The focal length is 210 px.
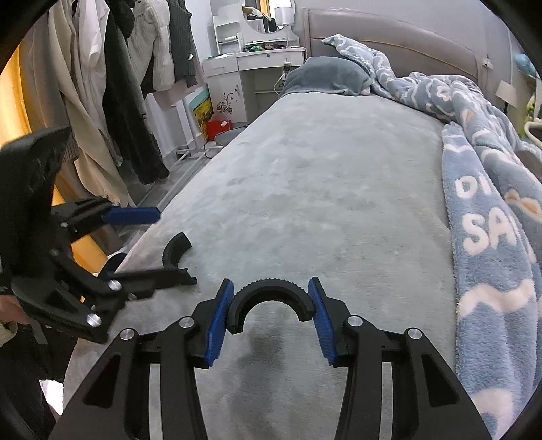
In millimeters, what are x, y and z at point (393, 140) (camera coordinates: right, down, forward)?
(245, -175, 338)

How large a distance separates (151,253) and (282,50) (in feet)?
4.99

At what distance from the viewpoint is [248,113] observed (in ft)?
4.91

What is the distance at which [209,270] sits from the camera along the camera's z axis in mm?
174

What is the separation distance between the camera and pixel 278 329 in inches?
5.28

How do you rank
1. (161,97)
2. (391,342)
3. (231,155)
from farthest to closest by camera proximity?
(161,97) > (231,155) > (391,342)

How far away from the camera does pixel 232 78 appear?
1.25 m

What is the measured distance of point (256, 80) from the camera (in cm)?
144.4

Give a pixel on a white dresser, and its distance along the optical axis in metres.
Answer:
(251, 68), 1.171 metres

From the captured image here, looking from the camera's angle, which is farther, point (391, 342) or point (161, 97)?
point (161, 97)

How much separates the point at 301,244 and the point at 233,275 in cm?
6.6

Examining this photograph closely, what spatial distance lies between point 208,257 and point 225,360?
0.10 m

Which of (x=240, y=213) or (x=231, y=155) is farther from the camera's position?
(x=231, y=155)

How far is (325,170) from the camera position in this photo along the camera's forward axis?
0.27m

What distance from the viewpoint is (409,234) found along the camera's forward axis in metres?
0.18

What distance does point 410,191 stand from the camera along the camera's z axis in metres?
0.22

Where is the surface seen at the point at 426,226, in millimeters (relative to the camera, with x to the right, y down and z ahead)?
(168, -1, 179)

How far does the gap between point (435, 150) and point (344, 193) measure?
0.956 ft
